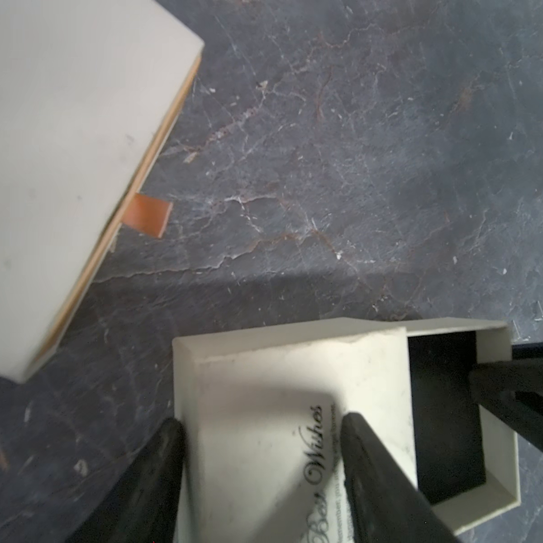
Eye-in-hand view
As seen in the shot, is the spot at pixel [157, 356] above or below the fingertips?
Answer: above
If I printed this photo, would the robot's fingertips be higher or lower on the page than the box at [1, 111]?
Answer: lower
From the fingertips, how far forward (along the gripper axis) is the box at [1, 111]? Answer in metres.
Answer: approx. 0.010 metres
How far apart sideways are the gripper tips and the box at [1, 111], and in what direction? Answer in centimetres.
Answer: 5.6 centimetres left
